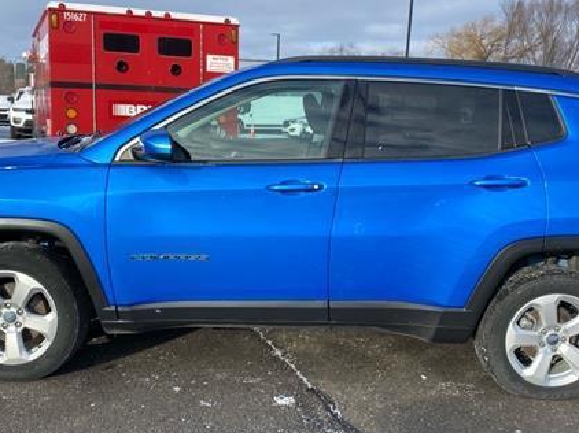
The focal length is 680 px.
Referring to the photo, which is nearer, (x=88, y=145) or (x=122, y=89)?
(x=88, y=145)

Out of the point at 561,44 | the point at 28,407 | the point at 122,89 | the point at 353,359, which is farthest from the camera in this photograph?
the point at 561,44

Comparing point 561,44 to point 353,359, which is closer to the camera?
point 353,359

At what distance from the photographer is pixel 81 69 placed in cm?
887

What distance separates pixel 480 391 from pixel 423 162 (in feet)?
4.41

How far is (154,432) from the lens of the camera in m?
3.22

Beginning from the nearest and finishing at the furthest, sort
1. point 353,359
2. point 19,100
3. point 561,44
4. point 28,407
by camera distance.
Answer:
point 28,407 → point 353,359 → point 19,100 → point 561,44

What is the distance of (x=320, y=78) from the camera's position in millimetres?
3608

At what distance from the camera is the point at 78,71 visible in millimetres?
8870

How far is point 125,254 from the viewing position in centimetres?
350

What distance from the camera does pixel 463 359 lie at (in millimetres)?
4200

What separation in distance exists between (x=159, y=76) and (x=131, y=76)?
387 mm

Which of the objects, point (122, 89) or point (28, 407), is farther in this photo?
point (122, 89)

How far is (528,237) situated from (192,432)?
196 centimetres

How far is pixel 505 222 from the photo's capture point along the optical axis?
345 centimetres

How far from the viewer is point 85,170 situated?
11.5ft

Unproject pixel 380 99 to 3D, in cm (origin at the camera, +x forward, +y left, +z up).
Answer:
(359, -48, 62)

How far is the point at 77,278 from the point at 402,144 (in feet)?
6.22

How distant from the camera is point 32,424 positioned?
10.7 ft

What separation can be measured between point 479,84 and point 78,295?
2435 millimetres

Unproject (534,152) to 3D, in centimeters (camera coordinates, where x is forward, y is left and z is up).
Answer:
(350, -126, 33)

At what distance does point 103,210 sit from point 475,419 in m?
2.18

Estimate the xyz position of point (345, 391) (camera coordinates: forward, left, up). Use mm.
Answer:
(3713, -308, -970)
